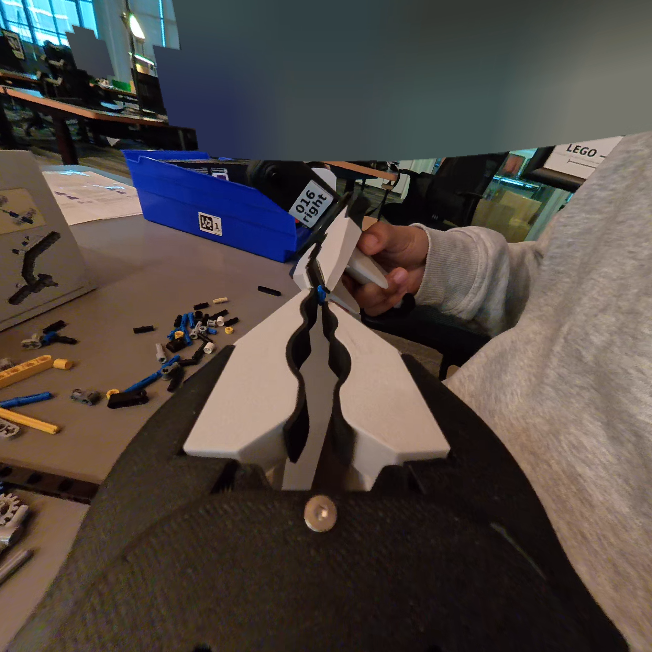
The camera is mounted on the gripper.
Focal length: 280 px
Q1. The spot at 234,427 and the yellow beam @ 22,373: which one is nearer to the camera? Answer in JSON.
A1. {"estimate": "spot at 234,427"}

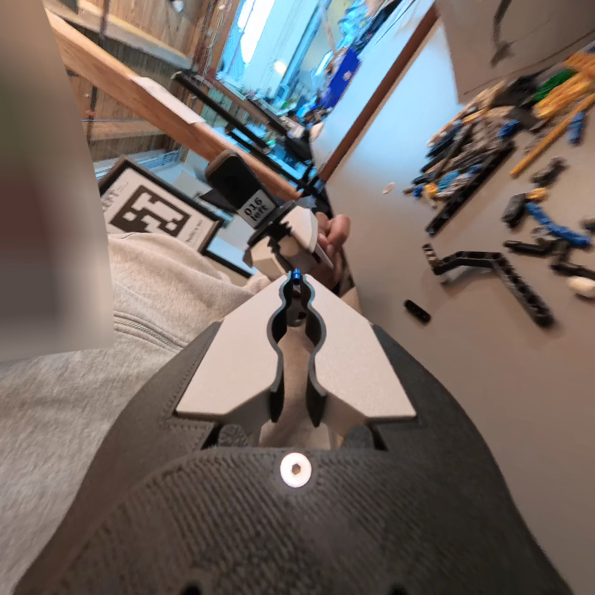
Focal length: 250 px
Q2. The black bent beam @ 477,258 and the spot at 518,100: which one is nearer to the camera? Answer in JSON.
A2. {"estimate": "black bent beam @ 477,258"}

